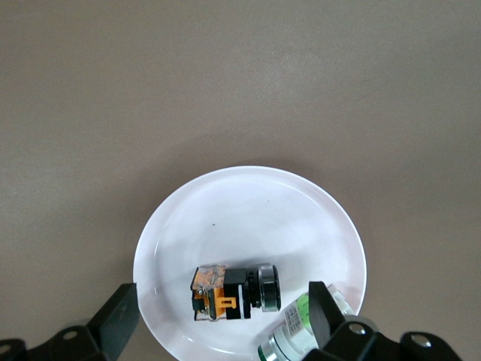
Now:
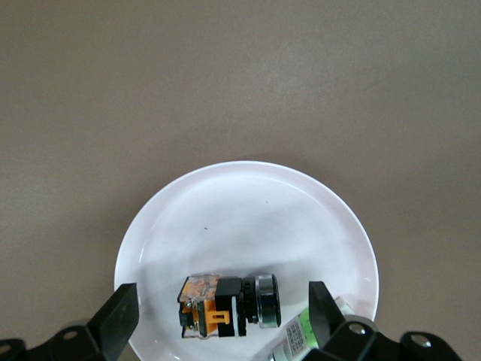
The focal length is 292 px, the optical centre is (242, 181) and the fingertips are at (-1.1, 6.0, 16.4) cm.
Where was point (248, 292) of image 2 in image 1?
[252, 280]
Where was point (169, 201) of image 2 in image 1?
[180, 201]
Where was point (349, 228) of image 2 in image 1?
[342, 225]
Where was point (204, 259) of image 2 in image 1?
[212, 251]
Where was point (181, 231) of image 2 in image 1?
[191, 227]
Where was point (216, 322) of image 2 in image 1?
[224, 306]
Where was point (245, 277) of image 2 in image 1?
[249, 267]
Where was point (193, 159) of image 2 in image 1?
[202, 163]
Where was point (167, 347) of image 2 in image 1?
[180, 329]
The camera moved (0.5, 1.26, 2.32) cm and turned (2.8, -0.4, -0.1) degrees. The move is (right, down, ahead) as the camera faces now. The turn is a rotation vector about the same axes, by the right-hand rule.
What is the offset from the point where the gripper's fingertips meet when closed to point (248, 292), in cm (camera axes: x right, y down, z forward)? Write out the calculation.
In image 1: (252, 280)
Lens distortion: small
With the camera's turn undone = (252, 280) rotated by (-2.8, 0.4, 0.1) degrees = (254, 296)
Disparity in x = 254 - 248 = 6 px, too small to triangulate
Estimated depth ~ 19.8 cm
Right of the camera = (x - centre x) * depth / focal length = (248 - 242) * 19.8 / 292 = 0.4 cm
Down from the camera = (y - centre y) * depth / focal length = (292 - 181) * 19.8 / 292 = 7.5 cm
From the fingertips = (right, down, depth) - fingertips = (0.4, 7.5, 19.8) - (-1.1, 6.0, 16.4) = (1.5, 1.5, 3.4) cm
Between the fingers? no
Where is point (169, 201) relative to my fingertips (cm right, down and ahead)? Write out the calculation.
In image 1: (180, 201)
Lens distortion: small
With the camera's turn undone = (180, 201) rotated by (-2.8, 0.4, 0.1) degrees = (182, 215)
Disparity in y = 215 - 201 = 14 px
Pixels from centre = 215 - 181 = 34 px
Depth = (focal length * move down - pixels from centre * move ahead) / disparity = (292 * 1.26 - 34 * 2.32) / 14 = (367.92 - 78.88) / 14 = 289.04 / 14 = 20.6 cm
Right of the camera = (x - centre x) * depth / focal length = (169 - 242) * 20.6 / 292 = -5.2 cm
Down from the camera = (y - centre y) * depth / focal length = (201 - 181) * 20.6 / 292 = 1.4 cm
From the fingertips = (right, down, depth) - fingertips = (-5.2, 1.4, 20.6) - (-1.1, 6.0, 16.4) = (-4.1, -4.6, 4.2) cm
Between the fingers? no
